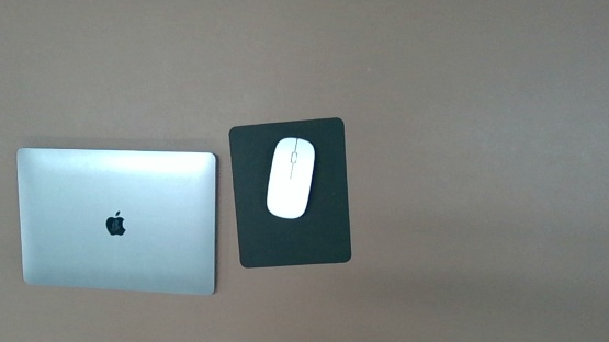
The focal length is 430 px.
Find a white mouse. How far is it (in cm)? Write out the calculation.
Location: (293, 157)
Edge pixels: (284, 217), (297, 138)
Span in pixels = √((297 - 284)² + (217 - 138)²) = 80 px
Actual span ≈ 11.2 cm
Depth = focal length × actual span / span in pixels = 430 × 11.2 / 80 = 60.2 cm
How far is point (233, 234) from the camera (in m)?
0.632
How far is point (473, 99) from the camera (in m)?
0.579
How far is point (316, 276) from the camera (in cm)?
63.1
